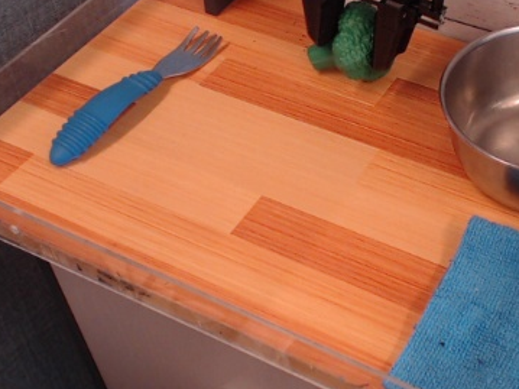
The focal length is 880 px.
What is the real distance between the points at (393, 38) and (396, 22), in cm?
1.1
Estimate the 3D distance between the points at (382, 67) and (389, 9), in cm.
4.3
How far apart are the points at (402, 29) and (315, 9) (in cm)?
5.6
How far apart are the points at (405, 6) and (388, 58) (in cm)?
3.8
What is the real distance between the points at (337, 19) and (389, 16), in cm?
6.4
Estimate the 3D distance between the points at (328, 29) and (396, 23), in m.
0.064
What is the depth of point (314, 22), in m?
0.512
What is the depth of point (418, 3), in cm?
48.1
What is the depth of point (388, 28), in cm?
48.5
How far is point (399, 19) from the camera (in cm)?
47.7
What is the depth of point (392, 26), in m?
0.483
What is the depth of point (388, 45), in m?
0.494
